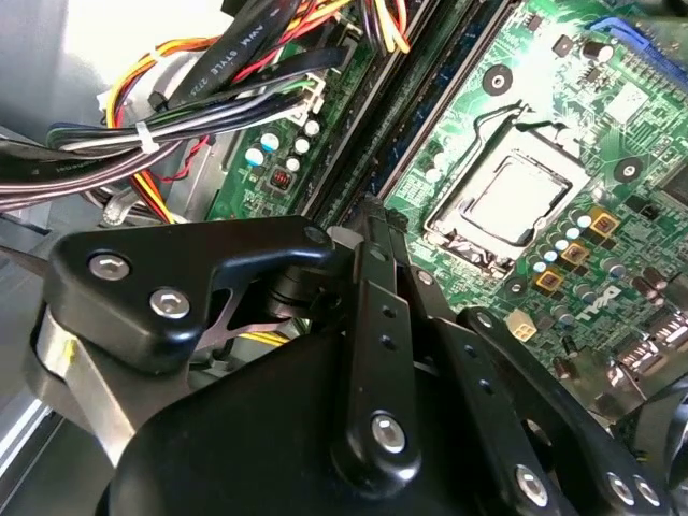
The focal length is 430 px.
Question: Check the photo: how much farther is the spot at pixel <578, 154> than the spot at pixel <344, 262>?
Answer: Approx. 6.4 centimeters.

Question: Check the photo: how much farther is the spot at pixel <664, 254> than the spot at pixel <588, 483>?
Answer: Approx. 13.1 centimeters.

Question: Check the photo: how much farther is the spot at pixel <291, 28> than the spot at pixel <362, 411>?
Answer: Approx. 5.3 centimeters.

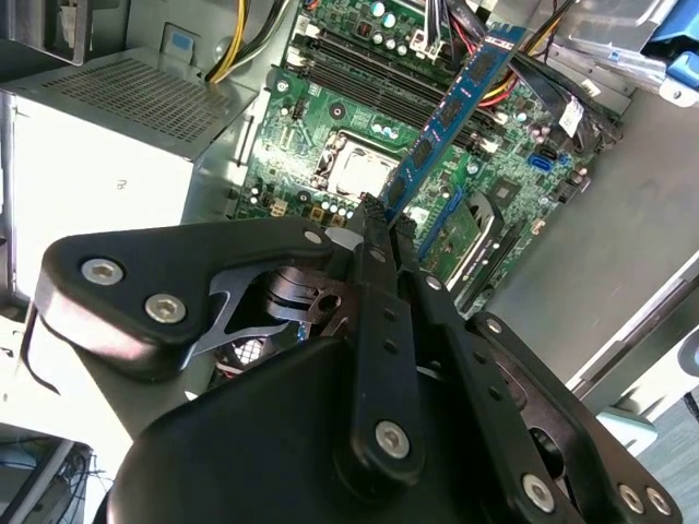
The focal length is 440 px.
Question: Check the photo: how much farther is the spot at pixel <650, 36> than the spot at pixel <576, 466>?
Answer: Approx. 8.4 centimeters.

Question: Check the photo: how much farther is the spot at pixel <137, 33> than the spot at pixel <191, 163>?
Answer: Approx. 10.7 centimeters.

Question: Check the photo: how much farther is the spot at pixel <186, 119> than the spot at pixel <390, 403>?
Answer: Approx. 16.1 centimeters.

